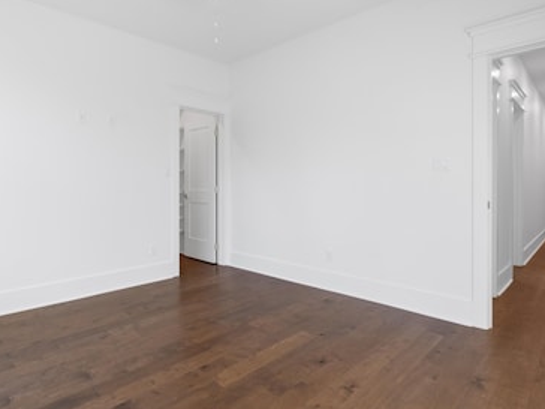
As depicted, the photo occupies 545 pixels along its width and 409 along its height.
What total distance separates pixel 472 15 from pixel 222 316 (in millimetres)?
3179

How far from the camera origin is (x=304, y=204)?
413 cm

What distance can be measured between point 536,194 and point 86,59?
7296 mm

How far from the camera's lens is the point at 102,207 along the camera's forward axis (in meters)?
3.58

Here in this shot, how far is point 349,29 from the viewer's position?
3628 millimetres

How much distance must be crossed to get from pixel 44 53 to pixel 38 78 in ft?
0.85

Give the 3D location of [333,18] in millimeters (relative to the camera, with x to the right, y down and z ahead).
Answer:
(591, -1919, 3642)

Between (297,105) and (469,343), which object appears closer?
(469,343)

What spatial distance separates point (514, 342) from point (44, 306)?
3856mm

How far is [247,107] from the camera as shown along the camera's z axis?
4.66m

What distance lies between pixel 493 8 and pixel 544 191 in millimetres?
6050

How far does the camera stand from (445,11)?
120 inches

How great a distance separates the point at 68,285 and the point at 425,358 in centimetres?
311

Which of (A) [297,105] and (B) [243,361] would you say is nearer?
(B) [243,361]

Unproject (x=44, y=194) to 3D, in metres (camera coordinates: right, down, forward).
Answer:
(-2.18, -0.11, 3.14)

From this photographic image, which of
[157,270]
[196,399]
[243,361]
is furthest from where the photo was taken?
[157,270]

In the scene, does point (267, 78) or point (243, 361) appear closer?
point (243, 361)

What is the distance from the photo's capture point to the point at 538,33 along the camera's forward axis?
2.67 metres

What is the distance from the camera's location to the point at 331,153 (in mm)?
3862

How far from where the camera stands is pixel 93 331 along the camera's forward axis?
2661 millimetres

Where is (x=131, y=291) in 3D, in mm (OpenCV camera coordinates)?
(-1532, 914, 3669)

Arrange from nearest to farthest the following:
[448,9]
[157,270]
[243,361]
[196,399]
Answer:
[196,399] → [243,361] → [448,9] → [157,270]

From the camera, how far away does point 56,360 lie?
222 centimetres
